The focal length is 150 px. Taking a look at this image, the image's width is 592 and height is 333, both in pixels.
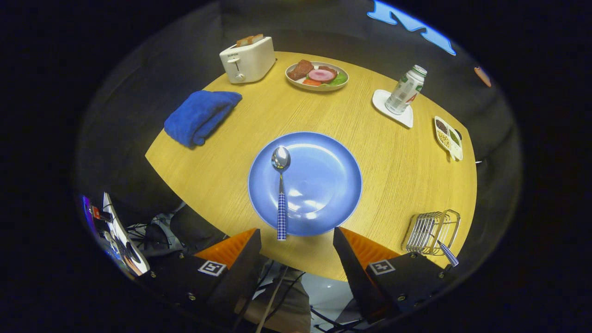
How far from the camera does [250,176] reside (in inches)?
10.27

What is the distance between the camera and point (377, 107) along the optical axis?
0.349m

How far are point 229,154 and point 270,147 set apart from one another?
0.110m

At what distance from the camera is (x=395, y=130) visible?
0.333 metres

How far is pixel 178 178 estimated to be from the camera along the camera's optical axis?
0.979 ft

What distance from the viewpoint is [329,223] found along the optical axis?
24.4cm

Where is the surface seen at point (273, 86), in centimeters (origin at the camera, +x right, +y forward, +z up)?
(-8.3, 40.4, 31.5)

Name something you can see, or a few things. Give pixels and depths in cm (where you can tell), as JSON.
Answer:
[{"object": "spoon", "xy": [280, 194], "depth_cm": 26.9}, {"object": "blue plate", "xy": [323, 180], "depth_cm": 28.2}, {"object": "small divided dish", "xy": [448, 137]}, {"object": "fork", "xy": [447, 254]}, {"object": "white toaster", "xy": [247, 60]}, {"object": "wire cutlery holder", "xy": [432, 232]}]

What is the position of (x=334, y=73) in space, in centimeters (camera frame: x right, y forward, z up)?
(11.3, 38.3, 37.1)

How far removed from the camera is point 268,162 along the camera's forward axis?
28.7cm

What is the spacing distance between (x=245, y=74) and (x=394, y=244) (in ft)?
2.152

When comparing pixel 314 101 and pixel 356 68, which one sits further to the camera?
pixel 356 68

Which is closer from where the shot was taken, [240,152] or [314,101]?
[240,152]

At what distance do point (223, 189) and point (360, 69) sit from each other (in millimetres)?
697

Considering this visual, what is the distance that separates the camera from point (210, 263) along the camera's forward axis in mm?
66

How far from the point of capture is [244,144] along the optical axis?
1.065 feet

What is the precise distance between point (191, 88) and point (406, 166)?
2.562 feet

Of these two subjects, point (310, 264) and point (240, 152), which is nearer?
point (310, 264)
